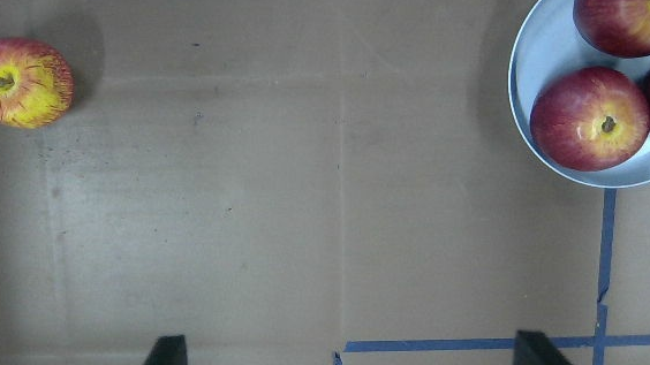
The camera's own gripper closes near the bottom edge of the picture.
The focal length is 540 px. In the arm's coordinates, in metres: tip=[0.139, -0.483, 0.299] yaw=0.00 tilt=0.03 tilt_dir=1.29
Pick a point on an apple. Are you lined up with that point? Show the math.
Apple: at (17, 78)
Spot straight below the gripper: (322, 195)
Offset right in the image ≈ -0.219 m
Offset up in the image ≈ 0.099 m
Image right, in the arm's axes = (cos(yaw), sin(yaw)) = (cos(0.00), sin(0.00)) = (1.000, 0.000)
Image up, in the arm's axes = (-sin(yaw), cos(yaw)) = (0.000, 1.000)
Move = offset right × image right + offset up × image up = -0.219 × (1.000, 0.000) + 0.099 × (0.000, 1.000) = (-0.219, 0.099) m
Target = tip + move = (0.139, -0.483) + (-0.219, 0.099) = (-0.080, -0.384) m
Distance to move = √((-0.219)² + 0.099²) = 0.240 m
Lined up (within 0.02 m)? 0.240 ≥ 0.02, so no
